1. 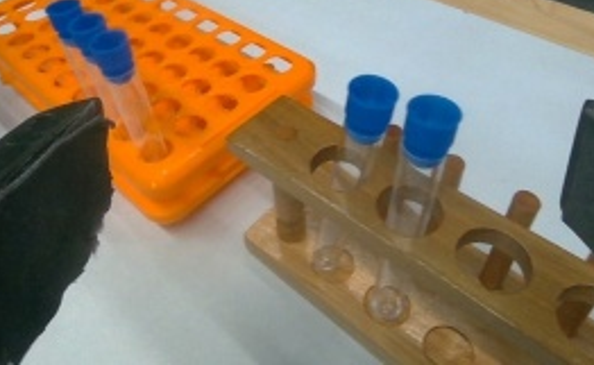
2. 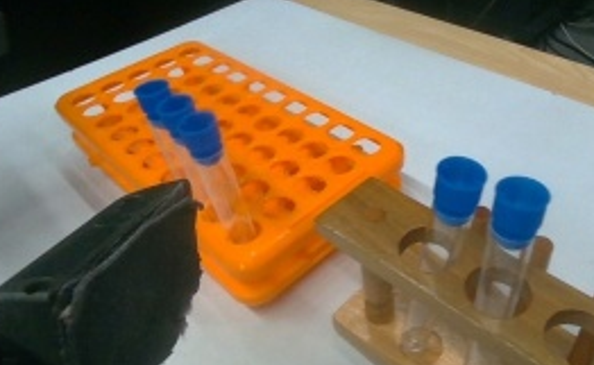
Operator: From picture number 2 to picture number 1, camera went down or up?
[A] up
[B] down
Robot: [B] down
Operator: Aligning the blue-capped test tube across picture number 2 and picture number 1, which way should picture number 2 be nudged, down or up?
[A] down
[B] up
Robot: [B] up
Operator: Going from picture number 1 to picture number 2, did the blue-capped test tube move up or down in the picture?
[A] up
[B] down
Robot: [B] down
